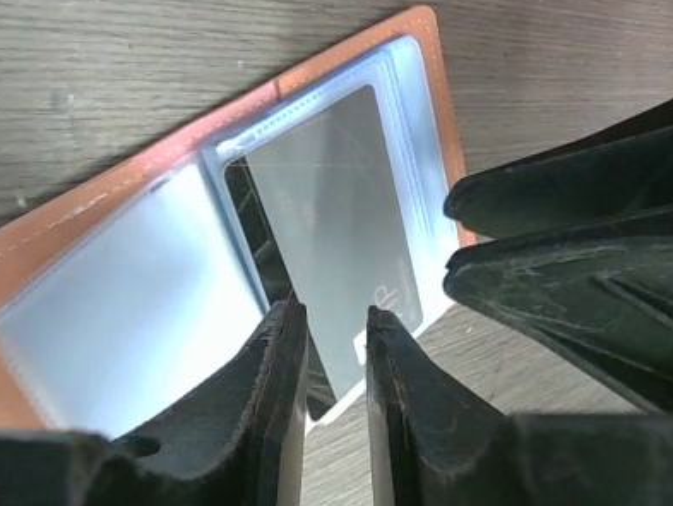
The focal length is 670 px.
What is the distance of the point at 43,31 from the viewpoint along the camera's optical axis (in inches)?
5.27

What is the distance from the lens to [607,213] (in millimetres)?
186

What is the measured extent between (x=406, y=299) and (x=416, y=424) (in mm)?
139

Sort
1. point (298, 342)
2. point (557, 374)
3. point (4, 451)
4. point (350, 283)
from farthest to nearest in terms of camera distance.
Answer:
point (557, 374)
point (350, 283)
point (298, 342)
point (4, 451)

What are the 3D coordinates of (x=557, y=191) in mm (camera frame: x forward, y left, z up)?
(184, -61, 17)

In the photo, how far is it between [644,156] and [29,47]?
5.86 inches

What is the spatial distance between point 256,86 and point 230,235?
0.038m

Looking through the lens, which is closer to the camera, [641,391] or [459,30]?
[641,391]

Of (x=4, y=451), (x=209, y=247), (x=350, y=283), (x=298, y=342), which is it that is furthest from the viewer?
(x=350, y=283)

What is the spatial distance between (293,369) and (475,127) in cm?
15.2

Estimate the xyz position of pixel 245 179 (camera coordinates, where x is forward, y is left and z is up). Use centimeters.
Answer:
(16.7, 2.2, 1.8)

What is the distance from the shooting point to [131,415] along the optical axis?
0.539ft

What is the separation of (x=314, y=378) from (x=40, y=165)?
0.320 feet

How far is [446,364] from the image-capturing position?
260mm

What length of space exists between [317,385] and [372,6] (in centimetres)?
11.1

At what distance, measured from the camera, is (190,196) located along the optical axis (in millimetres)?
159

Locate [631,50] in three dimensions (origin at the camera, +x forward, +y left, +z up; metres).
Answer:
(0.294, -0.131, 0.090)

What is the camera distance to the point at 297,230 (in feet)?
0.595

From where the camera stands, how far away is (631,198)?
0.182 m

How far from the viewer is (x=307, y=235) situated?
184mm

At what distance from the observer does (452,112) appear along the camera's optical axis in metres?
0.224

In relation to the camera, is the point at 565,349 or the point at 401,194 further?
the point at 401,194
